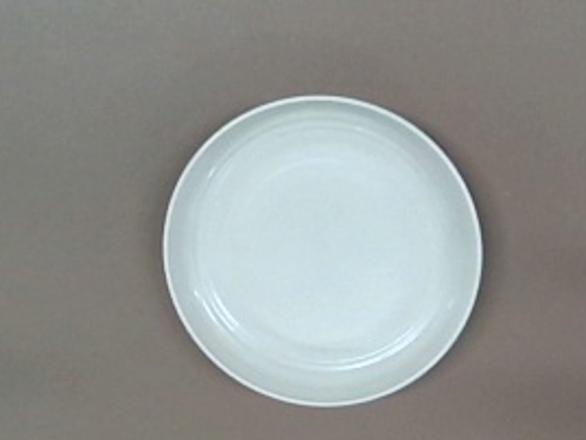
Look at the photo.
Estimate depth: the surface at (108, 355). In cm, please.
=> Around 58.9 cm
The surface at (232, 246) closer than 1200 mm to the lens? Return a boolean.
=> True
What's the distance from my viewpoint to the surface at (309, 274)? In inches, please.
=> Around 21.8 in
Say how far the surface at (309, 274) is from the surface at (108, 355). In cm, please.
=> Around 15.2 cm
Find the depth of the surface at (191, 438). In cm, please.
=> Around 59.4 cm
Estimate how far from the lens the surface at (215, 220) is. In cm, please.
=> Around 55.3 cm
